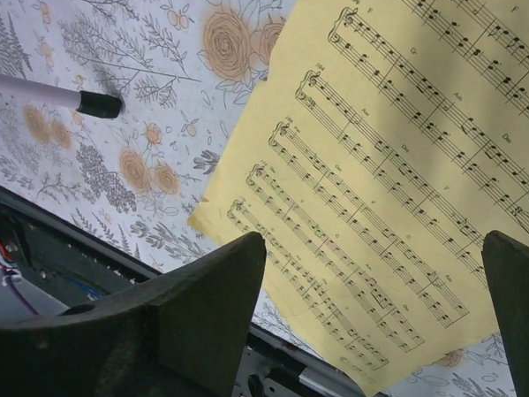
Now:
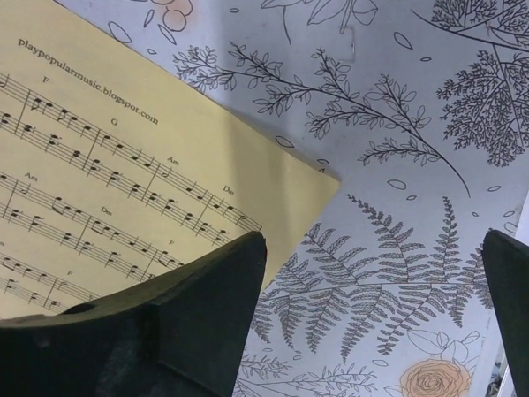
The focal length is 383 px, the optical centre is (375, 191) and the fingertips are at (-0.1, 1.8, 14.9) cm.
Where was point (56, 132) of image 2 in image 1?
[499, 58]
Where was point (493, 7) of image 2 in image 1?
out of view
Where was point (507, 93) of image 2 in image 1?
out of view
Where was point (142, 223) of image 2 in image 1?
out of view
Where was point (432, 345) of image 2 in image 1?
out of view
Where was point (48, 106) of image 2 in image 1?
[504, 33]
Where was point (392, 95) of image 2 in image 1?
out of view
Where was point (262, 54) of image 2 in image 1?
out of view
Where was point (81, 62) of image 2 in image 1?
out of view
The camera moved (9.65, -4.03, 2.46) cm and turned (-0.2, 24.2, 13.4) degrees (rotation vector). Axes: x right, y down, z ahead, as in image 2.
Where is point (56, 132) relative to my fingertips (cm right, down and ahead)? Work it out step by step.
Match in image 1: (499, 58)
Lens distortion: small
With the camera's turn undone = (499, 58) rotated by (0.2, -24.2, -13.4) degrees = (301, 54)
Parallax in x = 301 - 56 = 245 px
Pixels from centre = 301 - 375 = -74 px
Depth = (focal length * move right - pixels from centre * move ahead) / parallax = (383 * 9.65 - (-74) * 2.46) / 245 = (3695.95 - (-182.04)) / 245 = 3877.99 / 245 = 15.8 cm
Right of the camera ~ -13.3 cm
Down from the camera ~ -2.5 cm
From the fingertips = (right, down, depth) - fingertips = (-13.3, -2.5, 15.8) - (-0.1, 1.8, 14.9) = (-13.2, -4.3, 0.9) cm
Is that point where the fingertips would close? no
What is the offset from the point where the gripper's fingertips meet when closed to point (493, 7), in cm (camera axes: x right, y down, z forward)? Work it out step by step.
Match in image 1: out of view, so can't triangulate
Estimated depth ~ 14.2 cm
Right of the camera = (x - centre x) * depth / focal length = (493 - 375) * 14.2 / 383 = 4.4 cm
Down from the camera = (y - centre y) * depth / focal length = (7 - 191) * 14.2 / 383 = -6.8 cm
From the fingertips = (right, down, depth) - fingertips = (4.4, -6.8, 14.2) - (-0.1, 1.8, 14.9) = (4.5, -8.6, -0.7) cm
Is that point where the fingertips would close? no
